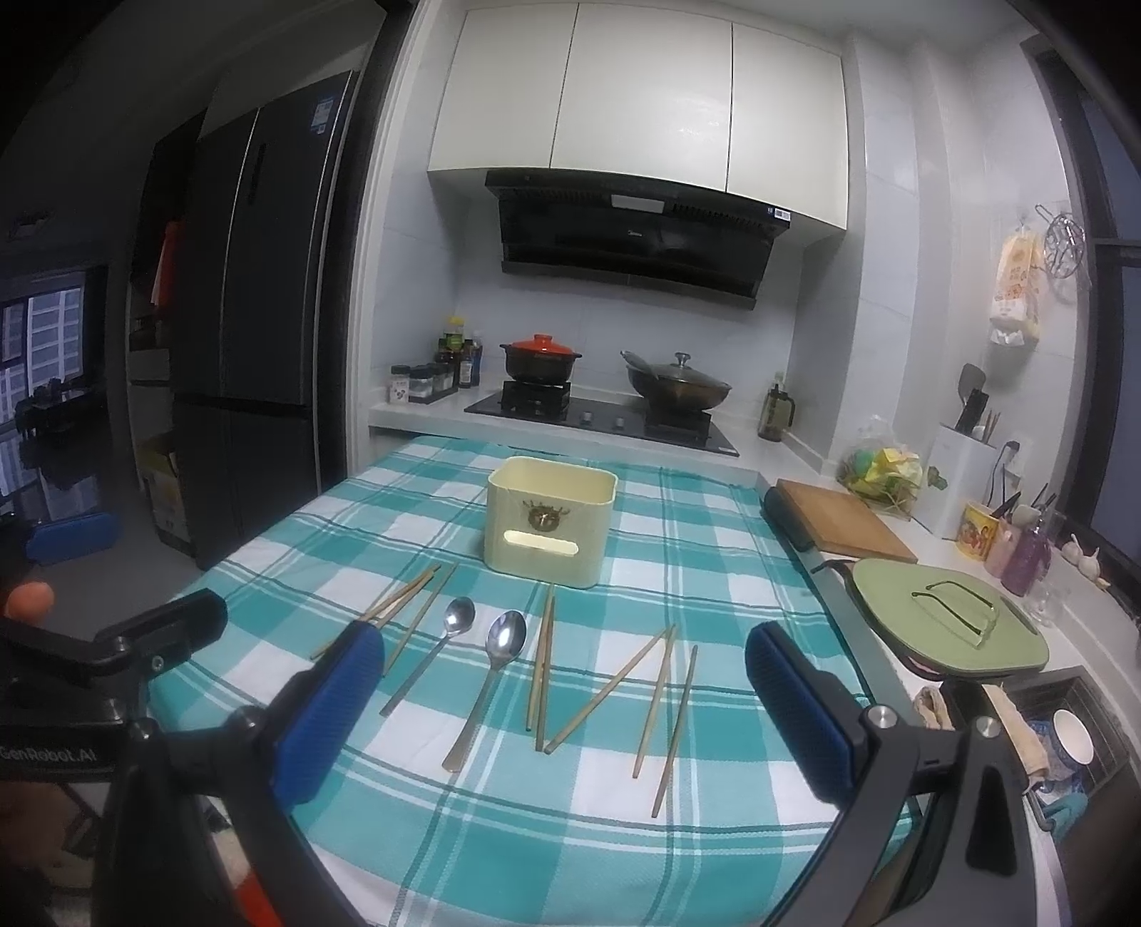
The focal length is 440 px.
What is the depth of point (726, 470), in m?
1.018
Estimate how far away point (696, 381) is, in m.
1.152
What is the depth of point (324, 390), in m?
1.026
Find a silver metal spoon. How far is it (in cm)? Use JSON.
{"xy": [508, 629], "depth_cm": 44.3}
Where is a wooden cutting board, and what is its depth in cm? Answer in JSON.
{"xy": [841, 526], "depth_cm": 67.1}
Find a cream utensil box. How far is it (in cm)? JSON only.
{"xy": [548, 510], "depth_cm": 53.5}
